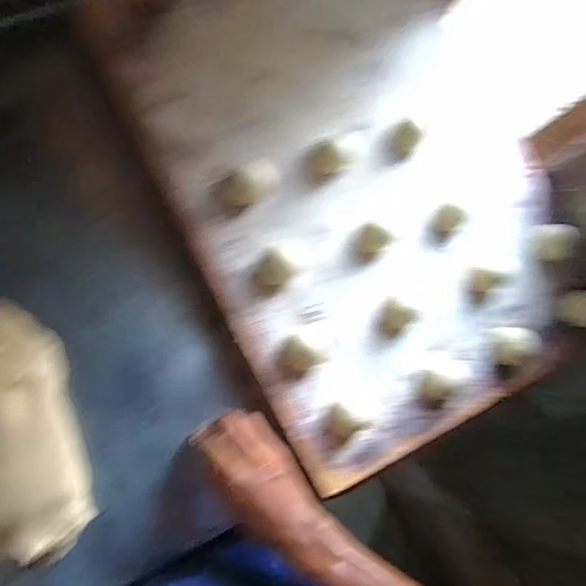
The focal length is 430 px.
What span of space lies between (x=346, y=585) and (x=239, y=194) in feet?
1.28

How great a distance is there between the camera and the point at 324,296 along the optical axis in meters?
0.49

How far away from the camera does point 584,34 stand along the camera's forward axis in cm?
62.3

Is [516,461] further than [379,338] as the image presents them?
Yes

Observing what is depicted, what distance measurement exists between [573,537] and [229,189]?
2.776 feet

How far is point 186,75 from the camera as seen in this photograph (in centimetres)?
51.1

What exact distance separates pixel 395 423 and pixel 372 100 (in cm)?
38.0

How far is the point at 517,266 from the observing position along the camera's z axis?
55.9 centimetres

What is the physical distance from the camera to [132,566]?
1.302 feet

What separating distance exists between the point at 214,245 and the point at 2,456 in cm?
29.6

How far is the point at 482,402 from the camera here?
51.1 centimetres

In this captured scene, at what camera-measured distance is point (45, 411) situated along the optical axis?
38.6 cm

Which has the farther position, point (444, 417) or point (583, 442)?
point (583, 442)

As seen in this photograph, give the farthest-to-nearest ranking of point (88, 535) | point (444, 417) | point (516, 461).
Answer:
1. point (516, 461)
2. point (444, 417)
3. point (88, 535)

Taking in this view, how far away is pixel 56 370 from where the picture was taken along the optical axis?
409 mm

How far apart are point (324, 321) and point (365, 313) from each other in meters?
0.05

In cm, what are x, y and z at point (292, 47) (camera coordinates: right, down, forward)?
(-0.7, -29.7, 57.3)

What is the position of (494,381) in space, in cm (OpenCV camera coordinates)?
(22.3, 10.5, 51.8)

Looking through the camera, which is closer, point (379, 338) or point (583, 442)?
point (379, 338)

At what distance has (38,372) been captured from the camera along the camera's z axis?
1.291 feet

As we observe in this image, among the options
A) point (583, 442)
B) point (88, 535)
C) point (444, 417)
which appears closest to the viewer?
point (88, 535)

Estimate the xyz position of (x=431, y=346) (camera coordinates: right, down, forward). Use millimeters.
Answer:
(150, 65, 502)

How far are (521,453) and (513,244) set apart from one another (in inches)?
20.62
